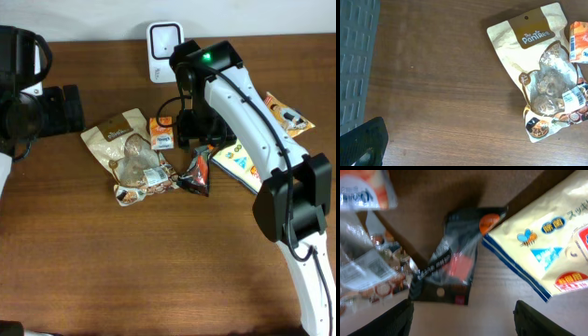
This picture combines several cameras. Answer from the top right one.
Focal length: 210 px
Test item: indicate whether the cookie pouch at column 544, row 66 is located left or right of the gripper.
a: left
b: right
b: right
what's the forward distance to the cookie pouch at column 544, row 66 from the fingertips along the gripper's pointing direction
a: 9.3 cm
b: 42.2 cm
c: 25.5 cm
d: 15.4 cm
c: 25.5 cm
